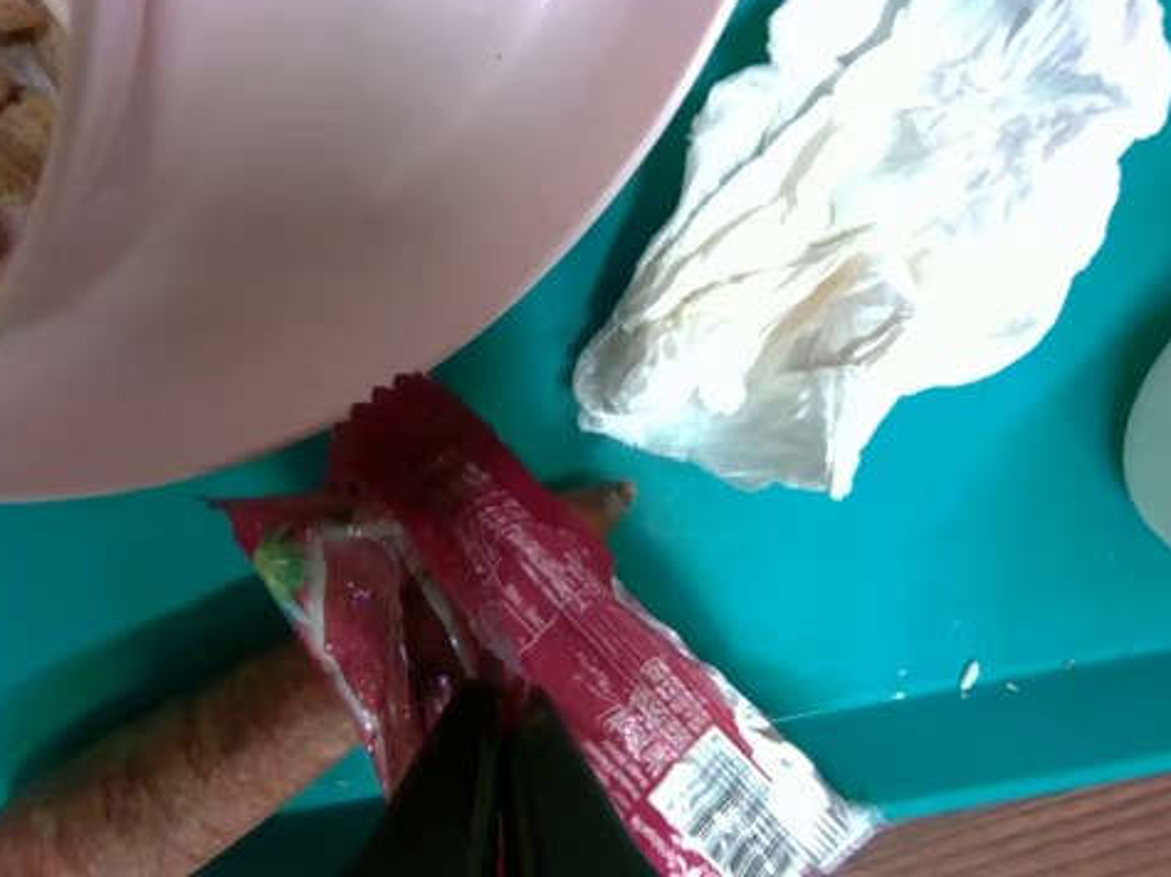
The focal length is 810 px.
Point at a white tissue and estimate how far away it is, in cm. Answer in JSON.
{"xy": [878, 243], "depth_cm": 9.8}
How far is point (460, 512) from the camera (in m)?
0.102
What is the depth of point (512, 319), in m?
0.118
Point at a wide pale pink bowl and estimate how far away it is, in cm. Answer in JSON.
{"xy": [344, 151], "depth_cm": 10.3}
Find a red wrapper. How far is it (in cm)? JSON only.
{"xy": [433, 566], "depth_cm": 10.2}
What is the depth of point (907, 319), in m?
0.096
